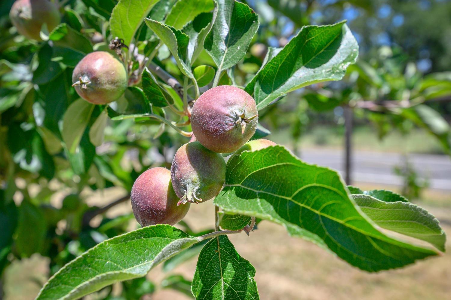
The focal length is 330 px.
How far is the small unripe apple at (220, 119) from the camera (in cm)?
15.3
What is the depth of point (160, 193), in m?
0.168
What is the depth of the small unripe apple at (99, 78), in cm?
20.7
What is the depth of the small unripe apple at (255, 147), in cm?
17.2
